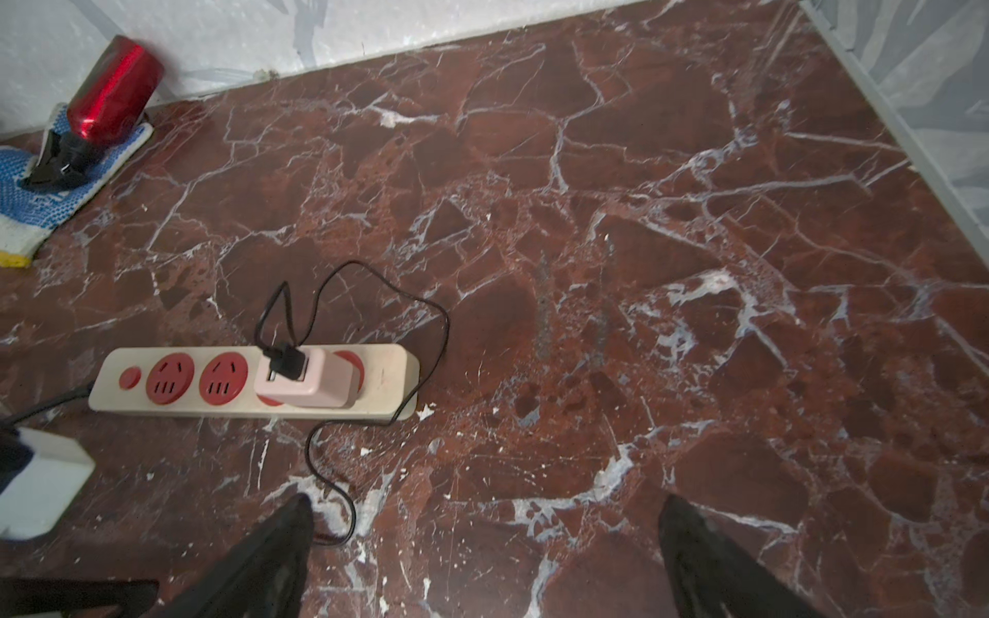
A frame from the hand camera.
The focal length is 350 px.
**Question:** Fingertips: closer than 540 millimetres to the power strip located at column 146, row 382? Return a boolean.
**Answer:** True

